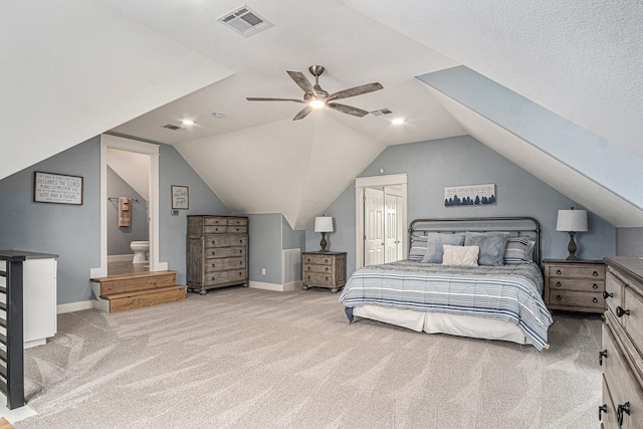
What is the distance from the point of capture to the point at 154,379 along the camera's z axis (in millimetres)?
2844

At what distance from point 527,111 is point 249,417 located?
3.16 metres

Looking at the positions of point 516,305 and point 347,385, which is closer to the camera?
point 347,385

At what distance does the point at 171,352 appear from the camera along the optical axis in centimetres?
346

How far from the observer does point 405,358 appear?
10.7ft

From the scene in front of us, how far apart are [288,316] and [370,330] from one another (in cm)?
116

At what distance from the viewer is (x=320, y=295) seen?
20.8ft

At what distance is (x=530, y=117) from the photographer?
10.5ft

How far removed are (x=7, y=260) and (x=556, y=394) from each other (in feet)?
12.2

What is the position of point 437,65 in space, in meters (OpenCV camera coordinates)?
(1.06, -1.35, 3.47)

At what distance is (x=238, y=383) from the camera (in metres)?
2.77

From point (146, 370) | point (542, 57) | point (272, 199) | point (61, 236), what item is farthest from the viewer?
point (272, 199)

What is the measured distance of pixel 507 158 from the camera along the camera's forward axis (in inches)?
214

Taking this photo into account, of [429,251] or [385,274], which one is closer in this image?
[385,274]

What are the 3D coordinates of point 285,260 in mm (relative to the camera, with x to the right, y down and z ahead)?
(-645, 836, 6898)

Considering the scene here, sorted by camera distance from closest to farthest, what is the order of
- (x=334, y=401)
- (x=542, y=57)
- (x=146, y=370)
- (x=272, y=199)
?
1. (x=542, y=57)
2. (x=334, y=401)
3. (x=146, y=370)
4. (x=272, y=199)

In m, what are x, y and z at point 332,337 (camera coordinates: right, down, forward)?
(0.11, 1.26, 3.91)

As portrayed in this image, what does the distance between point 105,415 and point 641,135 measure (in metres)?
3.06

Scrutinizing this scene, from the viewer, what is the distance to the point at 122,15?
2717 millimetres

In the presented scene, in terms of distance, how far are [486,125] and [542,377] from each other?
7.94ft

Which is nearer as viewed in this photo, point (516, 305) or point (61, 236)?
point (516, 305)

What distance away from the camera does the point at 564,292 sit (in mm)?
4711

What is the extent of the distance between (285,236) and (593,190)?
15.5ft
